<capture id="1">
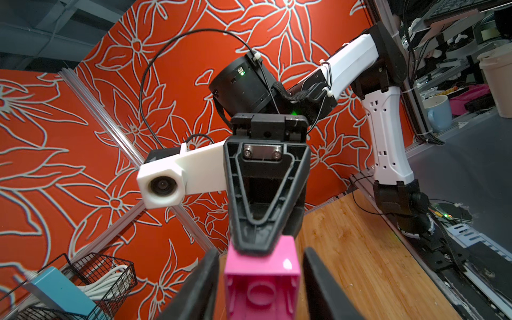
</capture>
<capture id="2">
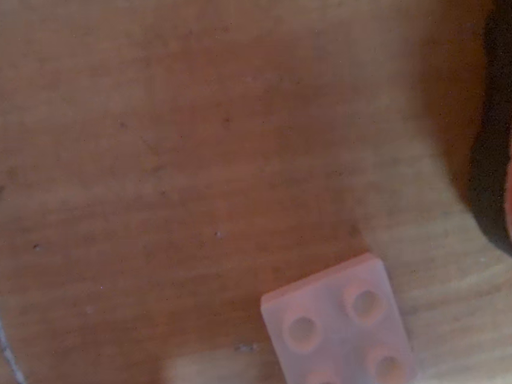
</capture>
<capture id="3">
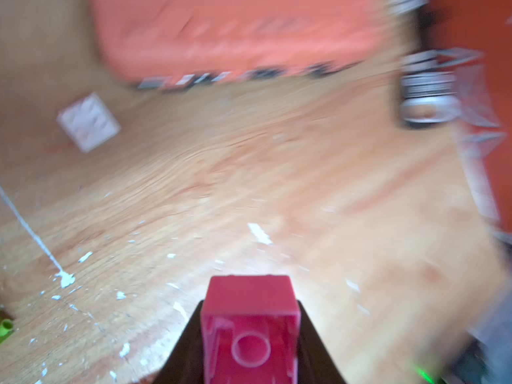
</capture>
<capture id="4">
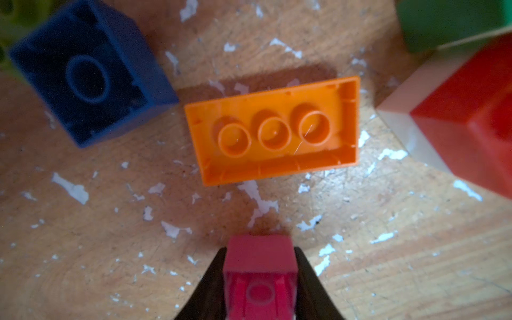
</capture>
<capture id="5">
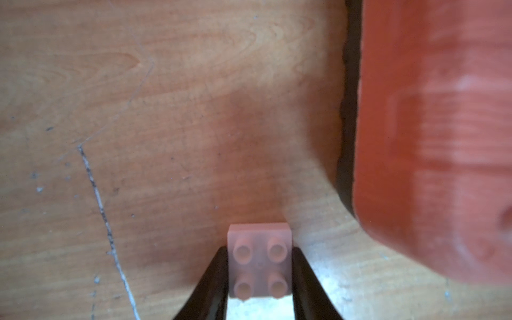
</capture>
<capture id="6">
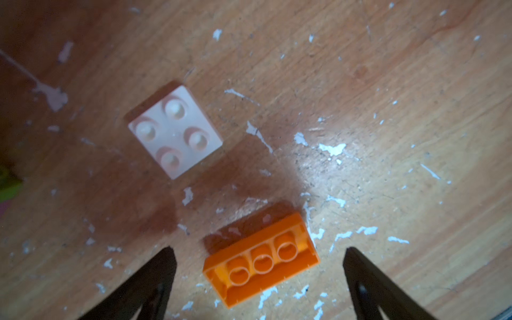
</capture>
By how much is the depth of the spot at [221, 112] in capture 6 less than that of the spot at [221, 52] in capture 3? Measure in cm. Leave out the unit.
9
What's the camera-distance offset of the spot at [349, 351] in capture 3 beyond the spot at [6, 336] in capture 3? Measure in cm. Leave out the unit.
12
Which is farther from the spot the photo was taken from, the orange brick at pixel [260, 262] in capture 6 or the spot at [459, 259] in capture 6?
spot at [459, 259] in capture 6
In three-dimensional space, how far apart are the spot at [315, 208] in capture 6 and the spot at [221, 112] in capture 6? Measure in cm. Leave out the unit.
8
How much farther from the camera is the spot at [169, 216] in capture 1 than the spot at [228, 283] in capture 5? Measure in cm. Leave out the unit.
73
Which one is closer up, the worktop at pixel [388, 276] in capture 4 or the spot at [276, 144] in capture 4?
spot at [276, 144] in capture 4
